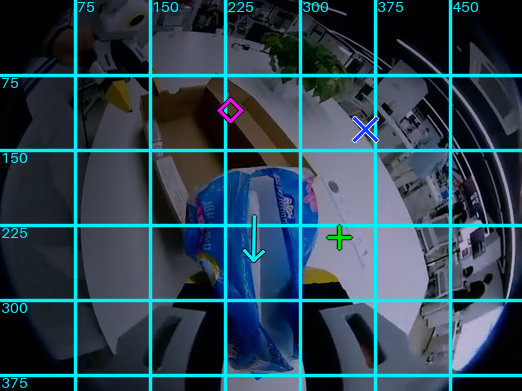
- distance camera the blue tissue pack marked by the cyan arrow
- 0.071 metres, roughly.
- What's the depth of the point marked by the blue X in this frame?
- 3.236 metres.
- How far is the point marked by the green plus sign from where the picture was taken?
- Looks like 0.370 metres.
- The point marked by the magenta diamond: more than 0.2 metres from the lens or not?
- Yes.
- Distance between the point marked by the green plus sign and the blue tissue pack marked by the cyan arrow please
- approx 0.362 metres
